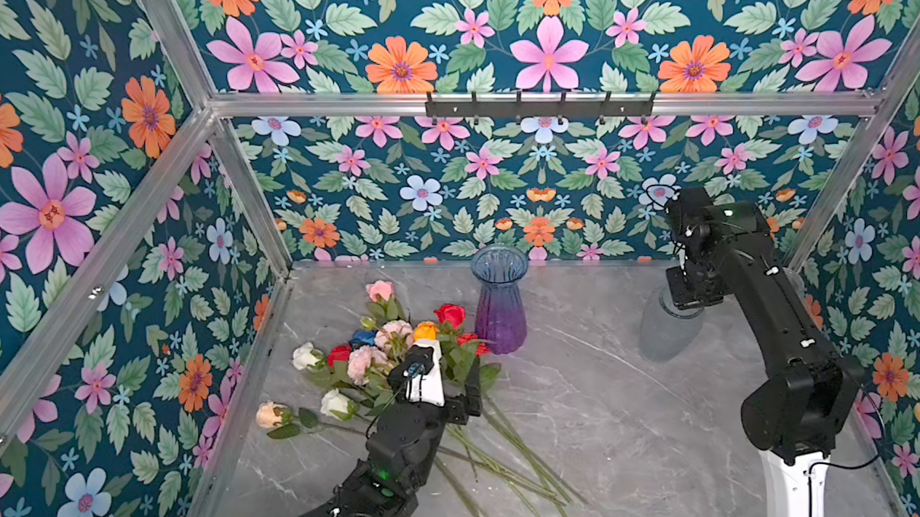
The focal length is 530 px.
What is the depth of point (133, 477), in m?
0.804
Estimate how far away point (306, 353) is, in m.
1.026
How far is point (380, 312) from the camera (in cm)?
110.7
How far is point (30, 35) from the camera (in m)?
0.625
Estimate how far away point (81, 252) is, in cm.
70.2
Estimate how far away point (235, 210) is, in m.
1.080
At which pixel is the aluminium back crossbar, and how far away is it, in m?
(546, 107), 0.932 m
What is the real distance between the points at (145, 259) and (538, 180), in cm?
70.3
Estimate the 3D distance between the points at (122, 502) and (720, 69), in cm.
116.3
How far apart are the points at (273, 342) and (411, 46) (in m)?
0.643
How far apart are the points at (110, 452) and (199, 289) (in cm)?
32.0
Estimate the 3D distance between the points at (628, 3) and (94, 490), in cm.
104.6
